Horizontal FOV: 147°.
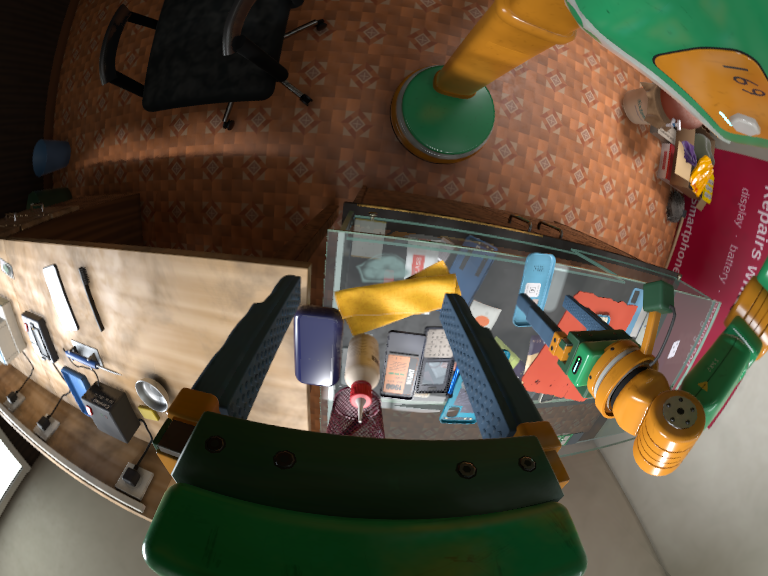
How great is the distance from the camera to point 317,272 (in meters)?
1.37

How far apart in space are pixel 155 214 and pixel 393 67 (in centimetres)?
135.8

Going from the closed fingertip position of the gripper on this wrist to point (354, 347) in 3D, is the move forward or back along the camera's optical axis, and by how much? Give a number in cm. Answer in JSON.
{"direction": "forward", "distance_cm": 20.1}

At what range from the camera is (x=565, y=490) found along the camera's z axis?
4.962 feet

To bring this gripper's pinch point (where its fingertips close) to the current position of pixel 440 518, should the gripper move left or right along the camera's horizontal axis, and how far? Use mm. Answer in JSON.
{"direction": "right", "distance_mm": 17}

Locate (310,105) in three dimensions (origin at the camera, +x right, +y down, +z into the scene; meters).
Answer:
(-0.309, -0.767, 1.066)

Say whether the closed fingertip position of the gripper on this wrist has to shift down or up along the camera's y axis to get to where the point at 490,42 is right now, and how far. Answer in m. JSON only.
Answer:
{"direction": "up", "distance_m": 0.503}

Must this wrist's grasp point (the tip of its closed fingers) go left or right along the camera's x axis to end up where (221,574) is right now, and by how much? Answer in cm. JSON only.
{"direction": "left", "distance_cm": 1.8}

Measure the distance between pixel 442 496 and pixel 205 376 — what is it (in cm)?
7.4

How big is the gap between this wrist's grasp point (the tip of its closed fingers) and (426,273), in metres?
0.21

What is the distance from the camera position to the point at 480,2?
0.86 meters

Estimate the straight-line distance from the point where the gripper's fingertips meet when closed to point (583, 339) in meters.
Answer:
0.20

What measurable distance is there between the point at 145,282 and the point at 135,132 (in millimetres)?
1390

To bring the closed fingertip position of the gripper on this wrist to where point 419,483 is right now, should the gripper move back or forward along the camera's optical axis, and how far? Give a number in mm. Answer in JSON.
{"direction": "back", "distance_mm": 119}

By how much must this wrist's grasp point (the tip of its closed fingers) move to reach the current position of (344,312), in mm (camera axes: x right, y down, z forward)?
(-43, 25, 204)

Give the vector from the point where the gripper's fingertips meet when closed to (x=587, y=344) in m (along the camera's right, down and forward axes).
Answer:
(0.187, 0.045, 0.051)

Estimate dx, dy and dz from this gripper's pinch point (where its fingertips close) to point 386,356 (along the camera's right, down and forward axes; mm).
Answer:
(10, 91, 245)

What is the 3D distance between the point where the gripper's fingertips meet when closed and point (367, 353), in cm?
20.1

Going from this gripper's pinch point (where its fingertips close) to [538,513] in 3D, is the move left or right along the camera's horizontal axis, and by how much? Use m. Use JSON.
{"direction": "right", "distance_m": 0.037}

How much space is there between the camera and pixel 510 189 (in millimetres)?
1231
